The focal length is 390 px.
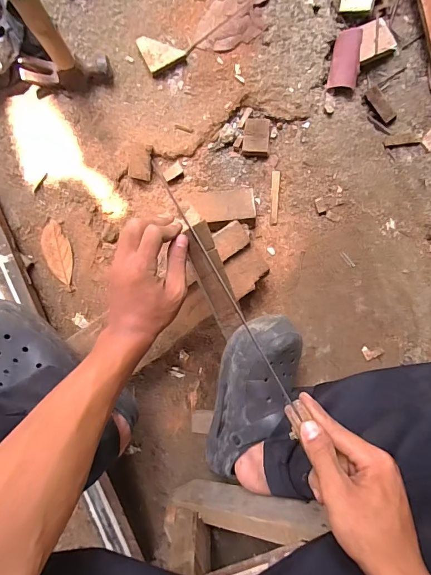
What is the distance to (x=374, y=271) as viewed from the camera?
0.660 m

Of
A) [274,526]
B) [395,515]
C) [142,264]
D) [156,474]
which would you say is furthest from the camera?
[156,474]

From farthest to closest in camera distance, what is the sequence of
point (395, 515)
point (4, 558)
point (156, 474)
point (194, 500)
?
point (156, 474), point (194, 500), point (395, 515), point (4, 558)

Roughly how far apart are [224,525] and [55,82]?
2.350ft

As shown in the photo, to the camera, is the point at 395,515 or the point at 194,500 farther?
the point at 194,500

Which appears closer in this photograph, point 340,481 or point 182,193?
point 340,481

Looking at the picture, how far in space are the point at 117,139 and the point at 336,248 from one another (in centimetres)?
40.5

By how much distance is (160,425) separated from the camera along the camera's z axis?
685 millimetres

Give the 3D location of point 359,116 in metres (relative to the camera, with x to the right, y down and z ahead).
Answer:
(0.236, -0.281, 0.632)

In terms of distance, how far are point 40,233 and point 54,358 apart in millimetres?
245

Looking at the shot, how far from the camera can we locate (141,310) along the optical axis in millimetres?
390

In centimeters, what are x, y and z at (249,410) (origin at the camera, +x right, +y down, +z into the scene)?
(4.6, 16.9, 52.9)

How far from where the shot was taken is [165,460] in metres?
0.696

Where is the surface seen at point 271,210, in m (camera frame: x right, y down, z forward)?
(0.095, -0.130, 0.655)

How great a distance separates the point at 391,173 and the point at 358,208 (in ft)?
0.261

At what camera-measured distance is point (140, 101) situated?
629 mm

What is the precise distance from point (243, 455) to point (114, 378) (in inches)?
11.28

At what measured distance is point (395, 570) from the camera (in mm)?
277

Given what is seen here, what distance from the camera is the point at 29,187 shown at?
630 mm

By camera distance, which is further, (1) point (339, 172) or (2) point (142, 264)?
(1) point (339, 172)

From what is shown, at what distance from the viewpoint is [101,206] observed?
0.646m

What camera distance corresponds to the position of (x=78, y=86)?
0.620m

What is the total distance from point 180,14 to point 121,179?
10.99 inches
